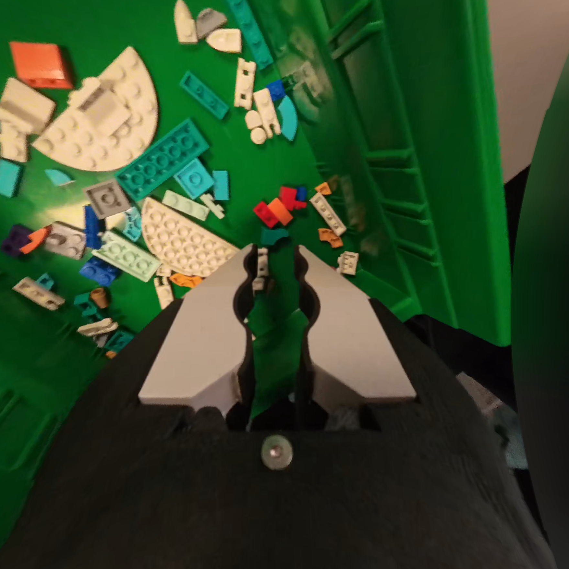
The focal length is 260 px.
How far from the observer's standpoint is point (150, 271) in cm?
15.7

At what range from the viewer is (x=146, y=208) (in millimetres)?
140

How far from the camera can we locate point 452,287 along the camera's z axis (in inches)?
4.94

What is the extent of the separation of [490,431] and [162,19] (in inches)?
7.51

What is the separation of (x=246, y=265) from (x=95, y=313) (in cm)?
10.7

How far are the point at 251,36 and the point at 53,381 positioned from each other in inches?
7.88

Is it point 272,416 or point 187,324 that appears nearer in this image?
point 187,324

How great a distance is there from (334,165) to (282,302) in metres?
0.10

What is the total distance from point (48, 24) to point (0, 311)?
133 mm

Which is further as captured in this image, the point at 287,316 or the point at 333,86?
the point at 287,316

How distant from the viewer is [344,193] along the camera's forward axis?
153 mm

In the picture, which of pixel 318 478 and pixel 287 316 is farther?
pixel 287 316

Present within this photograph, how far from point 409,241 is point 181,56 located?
0.14 m

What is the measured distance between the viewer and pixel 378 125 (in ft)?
0.33

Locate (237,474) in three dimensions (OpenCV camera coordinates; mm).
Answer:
(-8, 34, 48)

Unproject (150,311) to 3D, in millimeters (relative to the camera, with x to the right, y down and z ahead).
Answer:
(-88, 17, 172)

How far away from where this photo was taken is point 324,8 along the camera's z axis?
0.289ft

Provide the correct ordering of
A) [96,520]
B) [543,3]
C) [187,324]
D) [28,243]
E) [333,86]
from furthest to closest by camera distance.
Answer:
[543,3] > [28,243] > [333,86] > [187,324] > [96,520]

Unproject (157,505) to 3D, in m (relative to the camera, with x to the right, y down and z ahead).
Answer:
(-0.021, 0.037, 0.045)

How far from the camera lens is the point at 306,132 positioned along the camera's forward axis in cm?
14.9

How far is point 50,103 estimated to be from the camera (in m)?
0.11

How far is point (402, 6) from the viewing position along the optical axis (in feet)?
0.22

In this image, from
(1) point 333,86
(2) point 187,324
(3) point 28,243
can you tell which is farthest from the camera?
(3) point 28,243
